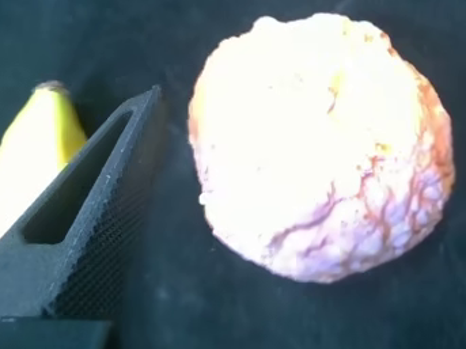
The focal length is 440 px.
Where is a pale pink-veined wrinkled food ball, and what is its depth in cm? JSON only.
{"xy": [324, 164], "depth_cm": 9.6}
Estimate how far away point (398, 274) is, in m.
0.149
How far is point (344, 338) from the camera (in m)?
0.153
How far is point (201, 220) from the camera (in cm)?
15.6
